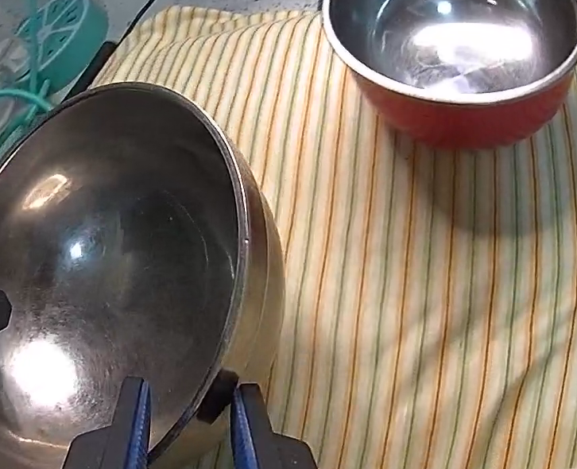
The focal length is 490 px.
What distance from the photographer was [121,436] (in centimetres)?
8.7

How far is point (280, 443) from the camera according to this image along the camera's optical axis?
3.66 inches

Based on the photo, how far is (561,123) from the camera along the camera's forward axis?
193 mm

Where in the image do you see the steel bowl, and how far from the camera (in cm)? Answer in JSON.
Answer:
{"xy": [102, 278], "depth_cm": 17.7}

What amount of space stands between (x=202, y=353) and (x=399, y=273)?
3.44 inches

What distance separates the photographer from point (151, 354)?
0.521ft

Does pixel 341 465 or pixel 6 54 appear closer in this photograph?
pixel 341 465

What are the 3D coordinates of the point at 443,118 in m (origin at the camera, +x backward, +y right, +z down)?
(-0.166, 0.057, -0.041)

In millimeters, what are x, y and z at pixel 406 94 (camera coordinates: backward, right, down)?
(-159, 41, -47)

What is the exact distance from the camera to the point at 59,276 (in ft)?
0.590

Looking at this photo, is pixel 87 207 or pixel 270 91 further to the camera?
pixel 270 91

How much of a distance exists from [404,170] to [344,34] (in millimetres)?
63

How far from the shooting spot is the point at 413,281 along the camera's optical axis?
19.1cm

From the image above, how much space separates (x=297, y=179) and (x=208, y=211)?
0.245 feet

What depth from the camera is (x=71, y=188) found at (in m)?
0.185

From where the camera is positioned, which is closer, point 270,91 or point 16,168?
point 16,168

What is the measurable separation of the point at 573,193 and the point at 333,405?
133 millimetres

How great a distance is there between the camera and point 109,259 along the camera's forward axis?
179 millimetres

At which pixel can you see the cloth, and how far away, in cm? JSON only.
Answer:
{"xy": [460, 286], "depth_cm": 18.2}
